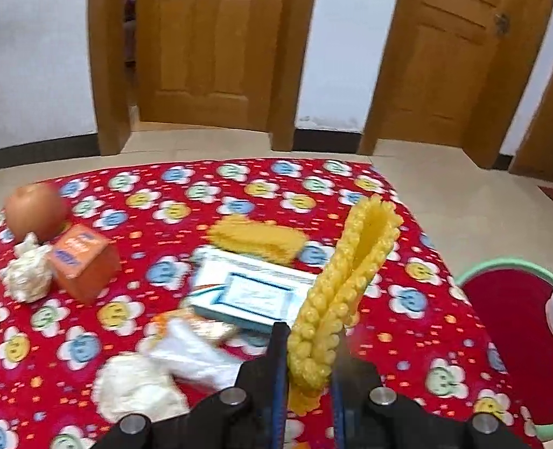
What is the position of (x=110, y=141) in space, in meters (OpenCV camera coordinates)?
(-0.830, -0.418, 1.462)

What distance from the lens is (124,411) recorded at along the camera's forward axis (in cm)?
15.6

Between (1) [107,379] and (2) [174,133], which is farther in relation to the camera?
(2) [174,133]

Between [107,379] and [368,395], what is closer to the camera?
[368,395]

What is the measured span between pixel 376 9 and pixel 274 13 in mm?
467

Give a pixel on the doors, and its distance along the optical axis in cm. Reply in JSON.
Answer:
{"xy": [220, 10], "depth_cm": 135.8}

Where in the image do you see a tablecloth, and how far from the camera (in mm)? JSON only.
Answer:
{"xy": [47, 376], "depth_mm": 194}

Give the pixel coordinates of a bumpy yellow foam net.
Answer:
[344,290]

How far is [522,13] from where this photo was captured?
121.8 cm

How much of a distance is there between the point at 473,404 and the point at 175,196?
1.211 feet

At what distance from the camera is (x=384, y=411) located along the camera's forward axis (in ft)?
0.213

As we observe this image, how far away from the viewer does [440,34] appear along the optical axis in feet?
4.730

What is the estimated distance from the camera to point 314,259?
0.318 meters

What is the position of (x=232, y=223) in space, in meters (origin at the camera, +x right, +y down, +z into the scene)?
(-0.041, -0.001, 0.311)

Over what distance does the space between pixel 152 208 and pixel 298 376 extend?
307mm

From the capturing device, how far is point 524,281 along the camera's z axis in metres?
0.354

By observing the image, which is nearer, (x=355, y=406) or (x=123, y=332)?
(x=355, y=406)

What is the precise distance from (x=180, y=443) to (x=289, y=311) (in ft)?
0.553

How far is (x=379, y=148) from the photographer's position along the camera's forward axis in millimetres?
1767

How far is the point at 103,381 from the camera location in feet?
0.525
